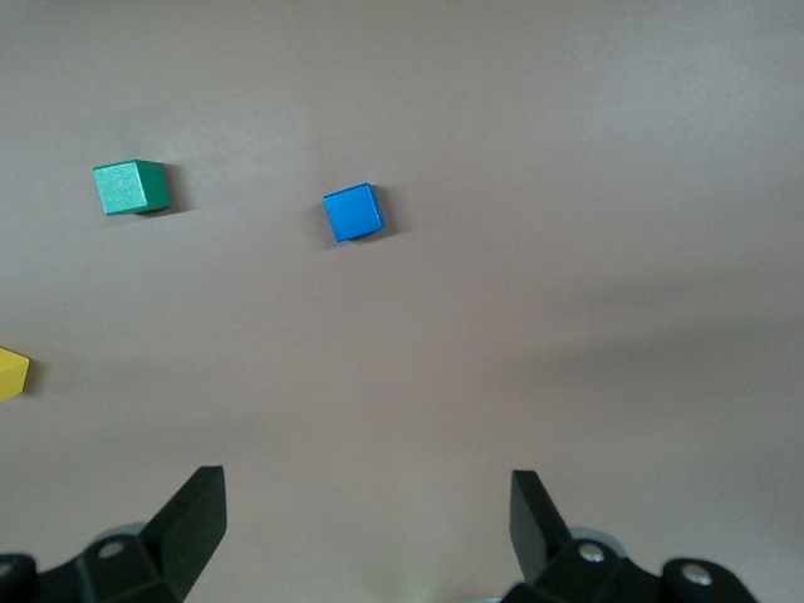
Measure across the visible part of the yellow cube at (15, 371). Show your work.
Real span ≈ 4.9 cm
Edges: (15, 353), (15, 395)
Span in pixels = 395 - 353 = 42 px
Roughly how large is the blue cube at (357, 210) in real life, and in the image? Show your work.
Real span ≈ 5.2 cm
Edges: (329, 220), (377, 204)
Span in pixels = sqrt((377 - 329)^2 + (220 - 204)^2) = 51 px
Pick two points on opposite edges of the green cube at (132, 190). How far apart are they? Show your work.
Real span ≈ 5.3 cm
Edges: (127, 160), (137, 212)
Span in pixels = sqrt((137 - 127)^2 + (212 - 160)^2) = 53 px
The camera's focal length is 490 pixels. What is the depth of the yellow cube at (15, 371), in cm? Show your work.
Distance from the camera = focal length * real span / span in pixels = 490 * 4.9 / 42 = 57.2 cm
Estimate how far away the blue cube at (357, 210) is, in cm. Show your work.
Distance from the camera = focal length * real span / span in pixels = 490 * 5.2 / 51 = 50.0 cm
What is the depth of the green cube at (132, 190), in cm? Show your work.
Distance from the camera = focal length * real span / span in pixels = 490 * 5.3 / 53 = 49.0 cm
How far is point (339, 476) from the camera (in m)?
0.61
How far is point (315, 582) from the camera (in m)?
0.65
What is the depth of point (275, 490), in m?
0.62
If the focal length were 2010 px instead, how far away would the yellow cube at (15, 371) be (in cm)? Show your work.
Distance from the camera = focal length * real span / span in pixels = 2010 * 4.9 / 42 = 234.5 cm
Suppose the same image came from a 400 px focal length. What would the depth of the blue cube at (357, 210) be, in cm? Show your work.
Distance from the camera = focal length * real span / span in pixels = 400 * 5.2 / 51 = 40.8 cm
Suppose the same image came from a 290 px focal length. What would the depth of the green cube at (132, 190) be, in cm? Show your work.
Distance from the camera = focal length * real span / span in pixels = 290 * 5.3 / 53 = 29.0 cm
